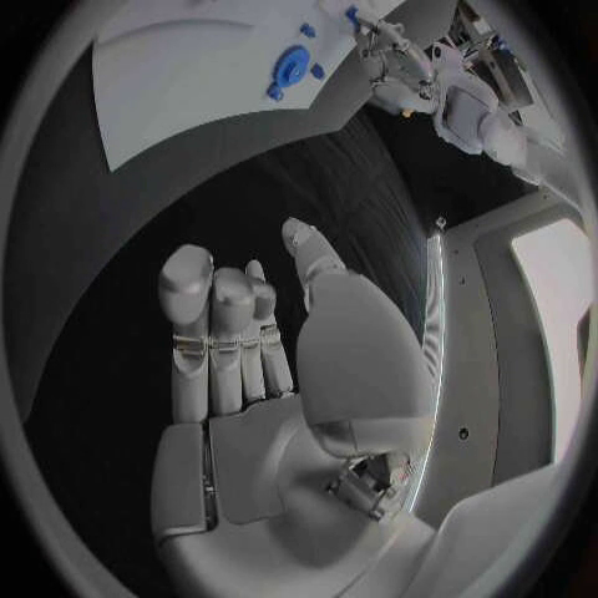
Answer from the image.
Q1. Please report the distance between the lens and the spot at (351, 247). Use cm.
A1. about 110.8 cm

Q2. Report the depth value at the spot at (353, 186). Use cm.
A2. about 122.9 cm

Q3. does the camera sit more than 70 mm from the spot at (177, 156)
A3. yes

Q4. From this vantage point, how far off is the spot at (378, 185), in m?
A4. about 1.514 m

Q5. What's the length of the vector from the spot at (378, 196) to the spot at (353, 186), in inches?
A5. about 17.4 in

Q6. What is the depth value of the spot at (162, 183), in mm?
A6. about 183 mm

